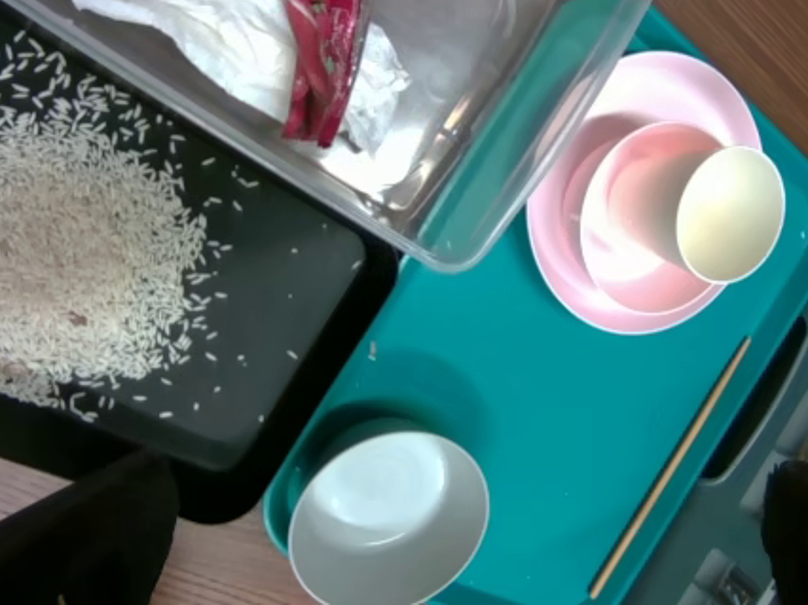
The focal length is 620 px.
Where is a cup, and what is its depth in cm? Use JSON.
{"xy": [695, 200], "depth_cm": 33.4}
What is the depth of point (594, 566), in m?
0.49
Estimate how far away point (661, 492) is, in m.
0.49
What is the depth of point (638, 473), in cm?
48.2
